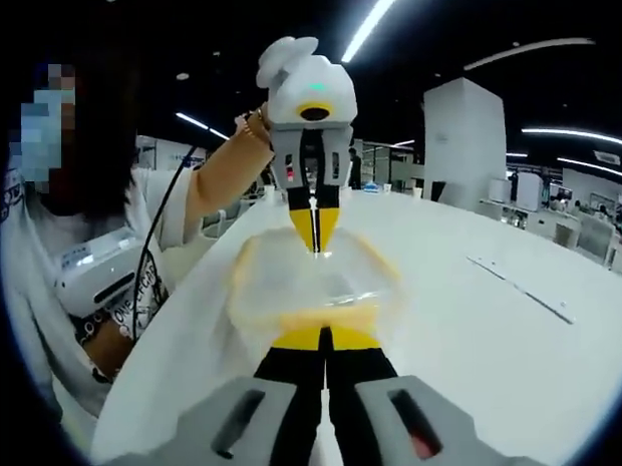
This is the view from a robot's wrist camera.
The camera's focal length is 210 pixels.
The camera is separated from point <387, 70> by 2369 mm.
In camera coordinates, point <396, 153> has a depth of 4815 mm.
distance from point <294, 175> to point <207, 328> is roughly 199 mm
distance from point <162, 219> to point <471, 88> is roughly 3538 mm
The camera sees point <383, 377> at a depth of 60 mm.
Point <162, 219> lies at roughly 315 mm from the camera.
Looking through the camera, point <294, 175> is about 200 mm away.
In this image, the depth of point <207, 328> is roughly 210 mm.
